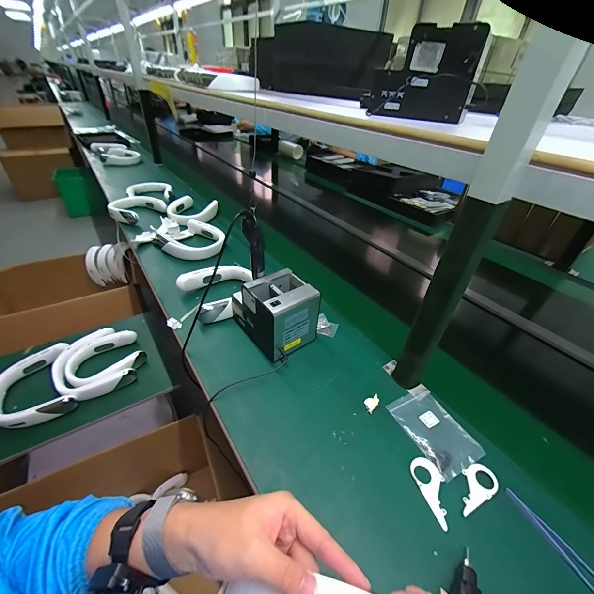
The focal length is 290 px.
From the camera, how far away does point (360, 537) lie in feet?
1.30

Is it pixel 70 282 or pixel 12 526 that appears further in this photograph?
pixel 70 282

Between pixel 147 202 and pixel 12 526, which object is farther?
pixel 147 202

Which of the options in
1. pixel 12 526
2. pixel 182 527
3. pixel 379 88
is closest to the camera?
pixel 182 527

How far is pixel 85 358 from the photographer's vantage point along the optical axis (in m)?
0.91

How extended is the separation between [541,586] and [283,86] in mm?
1666

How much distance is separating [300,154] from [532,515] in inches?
92.32

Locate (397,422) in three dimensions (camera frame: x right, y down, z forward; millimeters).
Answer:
(191, 239, 546)

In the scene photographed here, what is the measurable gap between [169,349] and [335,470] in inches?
43.87

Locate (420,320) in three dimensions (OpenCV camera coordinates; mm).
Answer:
(220, 43, 510)

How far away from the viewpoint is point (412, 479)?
1.517ft

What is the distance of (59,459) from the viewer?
3.387 feet

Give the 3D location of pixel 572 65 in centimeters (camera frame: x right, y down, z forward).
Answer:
(27.4, -23.0, 28.5)

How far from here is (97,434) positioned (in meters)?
1.10

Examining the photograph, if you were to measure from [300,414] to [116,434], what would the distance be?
3.215 feet

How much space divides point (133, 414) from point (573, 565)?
1303 mm

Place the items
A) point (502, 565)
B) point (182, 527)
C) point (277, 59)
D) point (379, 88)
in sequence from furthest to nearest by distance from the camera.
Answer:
point (277, 59)
point (379, 88)
point (502, 565)
point (182, 527)

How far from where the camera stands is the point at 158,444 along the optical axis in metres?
0.90

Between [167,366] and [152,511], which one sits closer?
[152,511]

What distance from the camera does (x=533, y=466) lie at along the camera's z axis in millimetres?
577

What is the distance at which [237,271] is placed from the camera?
0.86 metres

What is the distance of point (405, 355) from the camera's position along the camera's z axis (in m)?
0.56

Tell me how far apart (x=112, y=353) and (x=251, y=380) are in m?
0.62
